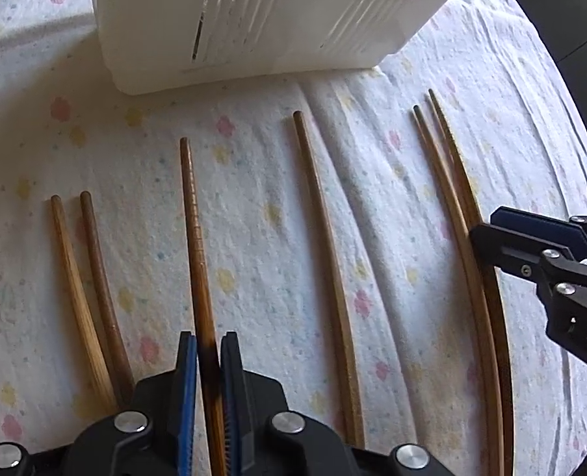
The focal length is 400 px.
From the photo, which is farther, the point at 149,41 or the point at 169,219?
the point at 169,219

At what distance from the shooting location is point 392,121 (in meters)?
0.189

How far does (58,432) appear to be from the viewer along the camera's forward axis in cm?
11.1

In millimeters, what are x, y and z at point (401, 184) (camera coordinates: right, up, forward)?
(51, 25, 183)

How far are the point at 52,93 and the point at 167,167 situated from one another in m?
0.060

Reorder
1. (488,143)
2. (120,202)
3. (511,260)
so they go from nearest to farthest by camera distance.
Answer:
1. (120,202)
2. (511,260)
3. (488,143)

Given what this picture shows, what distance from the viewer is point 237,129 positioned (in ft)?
0.518

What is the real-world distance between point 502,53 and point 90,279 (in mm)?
306

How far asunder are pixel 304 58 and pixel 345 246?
8.1 centimetres

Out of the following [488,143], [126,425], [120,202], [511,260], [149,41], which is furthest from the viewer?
[488,143]

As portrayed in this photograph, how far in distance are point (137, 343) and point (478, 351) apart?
0.161 m

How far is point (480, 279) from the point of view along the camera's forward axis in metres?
0.187

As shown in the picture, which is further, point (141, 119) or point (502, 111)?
point (502, 111)

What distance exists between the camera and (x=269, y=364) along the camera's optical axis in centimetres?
14.4

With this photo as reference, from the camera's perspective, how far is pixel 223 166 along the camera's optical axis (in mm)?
153

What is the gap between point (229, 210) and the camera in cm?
15.0

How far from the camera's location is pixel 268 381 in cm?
9.8

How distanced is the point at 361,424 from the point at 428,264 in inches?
3.04

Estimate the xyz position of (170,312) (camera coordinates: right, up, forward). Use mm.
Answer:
(-43, -26, 135)

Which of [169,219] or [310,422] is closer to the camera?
[310,422]

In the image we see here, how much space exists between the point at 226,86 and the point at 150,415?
13.2 cm

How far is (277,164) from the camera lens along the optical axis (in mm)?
161

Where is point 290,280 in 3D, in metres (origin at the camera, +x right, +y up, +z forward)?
(-0.001, -0.016, 0.154)
